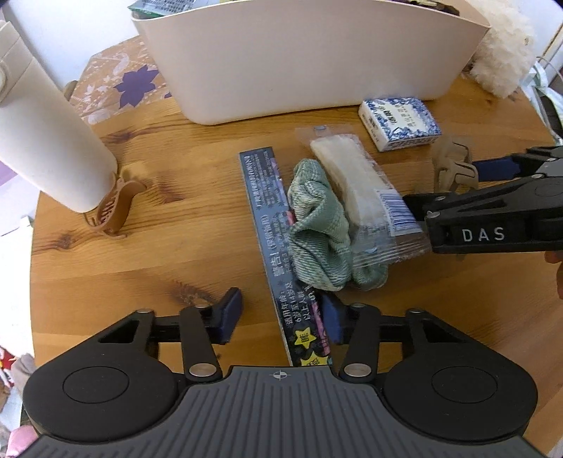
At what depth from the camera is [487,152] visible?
196 mm

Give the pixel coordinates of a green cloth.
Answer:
(318, 225)

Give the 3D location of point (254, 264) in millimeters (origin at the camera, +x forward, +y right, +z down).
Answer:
(162, -19, 17)

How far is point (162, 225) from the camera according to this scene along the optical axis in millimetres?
167

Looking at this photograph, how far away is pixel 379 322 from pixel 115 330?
0.097 metres

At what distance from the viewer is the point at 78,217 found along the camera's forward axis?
0.536ft

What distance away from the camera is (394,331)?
3.51 inches

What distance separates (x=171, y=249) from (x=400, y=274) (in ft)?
0.504

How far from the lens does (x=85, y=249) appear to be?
15.8cm

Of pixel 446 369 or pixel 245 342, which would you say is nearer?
pixel 446 369

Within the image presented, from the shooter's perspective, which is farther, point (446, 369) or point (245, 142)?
point (245, 142)

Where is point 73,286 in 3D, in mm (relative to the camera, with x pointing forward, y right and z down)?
(144, -156, 37)

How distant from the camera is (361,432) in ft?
0.131

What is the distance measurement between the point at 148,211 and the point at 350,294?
149 millimetres

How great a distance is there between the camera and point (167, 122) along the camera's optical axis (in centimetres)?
19.0

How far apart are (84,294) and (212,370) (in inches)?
5.96

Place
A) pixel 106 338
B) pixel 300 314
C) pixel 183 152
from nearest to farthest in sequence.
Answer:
pixel 106 338, pixel 300 314, pixel 183 152

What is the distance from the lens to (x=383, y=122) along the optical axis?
173 mm

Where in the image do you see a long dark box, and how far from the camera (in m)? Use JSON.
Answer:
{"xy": [281, 246], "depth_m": 0.141}
